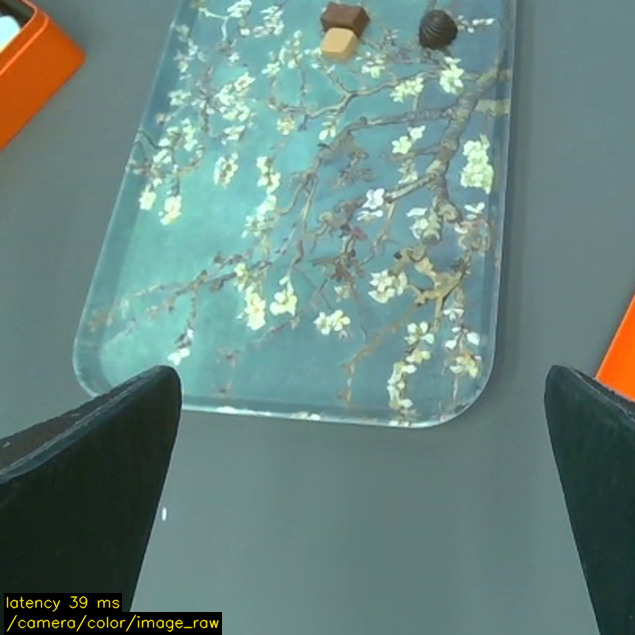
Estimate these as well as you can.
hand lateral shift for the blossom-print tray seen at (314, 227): Left 4.0 cm
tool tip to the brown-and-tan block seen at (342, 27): 42.1 cm
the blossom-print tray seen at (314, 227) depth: 44.4 cm
